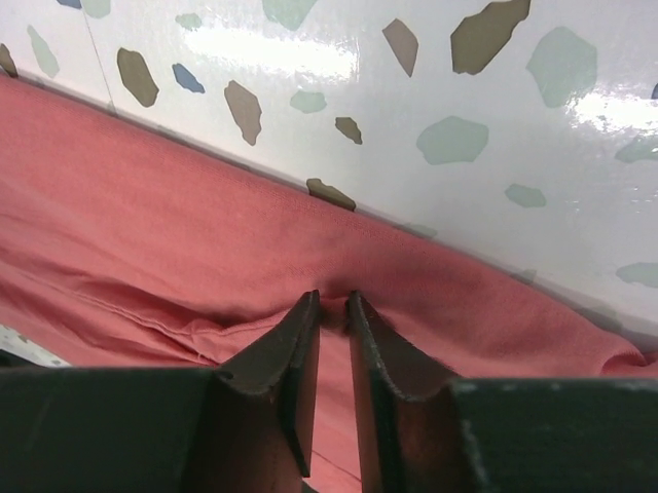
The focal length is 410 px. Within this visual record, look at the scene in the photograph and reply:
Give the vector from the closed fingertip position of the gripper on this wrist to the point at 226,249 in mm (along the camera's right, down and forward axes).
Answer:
(-44, -19, 17)

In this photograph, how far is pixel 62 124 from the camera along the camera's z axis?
15.5cm

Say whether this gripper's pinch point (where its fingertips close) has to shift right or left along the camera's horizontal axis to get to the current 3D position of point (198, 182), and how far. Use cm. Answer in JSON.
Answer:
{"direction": "left", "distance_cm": 5.0}

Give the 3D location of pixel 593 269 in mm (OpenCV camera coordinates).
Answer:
(79, 5, 124)

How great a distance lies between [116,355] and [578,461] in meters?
0.283

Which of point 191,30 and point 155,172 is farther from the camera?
point 155,172

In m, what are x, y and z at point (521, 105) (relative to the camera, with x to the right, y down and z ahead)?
(0.047, -0.038, 0.102)

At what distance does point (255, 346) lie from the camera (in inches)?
3.67

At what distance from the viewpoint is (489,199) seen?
121 mm

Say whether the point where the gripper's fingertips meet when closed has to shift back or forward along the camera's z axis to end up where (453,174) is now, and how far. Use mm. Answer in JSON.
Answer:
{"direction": "back", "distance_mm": 29}

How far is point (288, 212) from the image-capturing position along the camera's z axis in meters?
0.145

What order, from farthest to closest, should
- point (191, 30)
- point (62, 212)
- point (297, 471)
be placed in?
point (62, 212)
point (191, 30)
point (297, 471)

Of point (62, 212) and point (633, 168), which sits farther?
point (62, 212)

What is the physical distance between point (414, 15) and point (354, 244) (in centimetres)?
7.3

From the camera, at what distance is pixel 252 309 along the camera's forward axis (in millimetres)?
188

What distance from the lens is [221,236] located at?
0.533 feet

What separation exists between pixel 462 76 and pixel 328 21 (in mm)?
38

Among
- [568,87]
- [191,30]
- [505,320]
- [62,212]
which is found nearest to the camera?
[568,87]

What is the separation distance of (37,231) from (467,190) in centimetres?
22.2

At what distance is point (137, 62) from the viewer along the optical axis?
132mm

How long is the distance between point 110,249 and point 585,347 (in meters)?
0.207

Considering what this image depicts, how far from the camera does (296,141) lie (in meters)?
0.131

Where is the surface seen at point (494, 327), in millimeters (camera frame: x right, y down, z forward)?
(55, 26, 142)

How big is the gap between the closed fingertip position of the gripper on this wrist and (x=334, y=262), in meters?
0.014

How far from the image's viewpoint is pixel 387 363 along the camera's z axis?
0.269 ft

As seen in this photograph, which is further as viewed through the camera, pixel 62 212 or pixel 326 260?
pixel 62 212

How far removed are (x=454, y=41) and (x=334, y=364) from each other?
0.141 metres
